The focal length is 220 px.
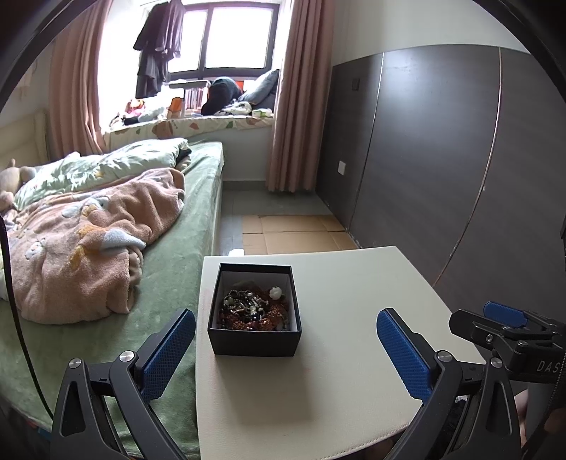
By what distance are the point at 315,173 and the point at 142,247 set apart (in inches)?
63.52

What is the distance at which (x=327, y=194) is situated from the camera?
1.670 meters

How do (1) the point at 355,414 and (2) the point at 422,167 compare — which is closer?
(1) the point at 355,414

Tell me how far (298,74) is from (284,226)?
112.3 centimetres

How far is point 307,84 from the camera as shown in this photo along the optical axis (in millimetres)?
1259

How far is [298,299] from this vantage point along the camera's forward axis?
13.25 inches

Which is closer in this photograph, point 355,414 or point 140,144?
point 355,414

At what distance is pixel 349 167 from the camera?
1.307 m

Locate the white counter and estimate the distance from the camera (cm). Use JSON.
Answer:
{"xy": [354, 318], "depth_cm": 31.0}

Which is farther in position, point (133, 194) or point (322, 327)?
point (133, 194)

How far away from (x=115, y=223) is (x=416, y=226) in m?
1.004

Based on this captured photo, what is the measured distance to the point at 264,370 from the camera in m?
0.231

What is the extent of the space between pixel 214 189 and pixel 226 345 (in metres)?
0.734

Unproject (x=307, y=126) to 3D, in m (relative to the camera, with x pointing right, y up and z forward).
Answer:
(0.173, 0.925, 1.494)

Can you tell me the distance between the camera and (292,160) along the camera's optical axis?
1.595 metres

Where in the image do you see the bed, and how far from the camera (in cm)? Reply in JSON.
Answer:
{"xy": [170, 255], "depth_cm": 38.4}

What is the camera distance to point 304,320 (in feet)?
0.994

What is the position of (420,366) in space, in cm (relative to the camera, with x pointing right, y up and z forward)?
(5.1, -4.6, 6.1)

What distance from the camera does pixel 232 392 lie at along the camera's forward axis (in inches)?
7.92
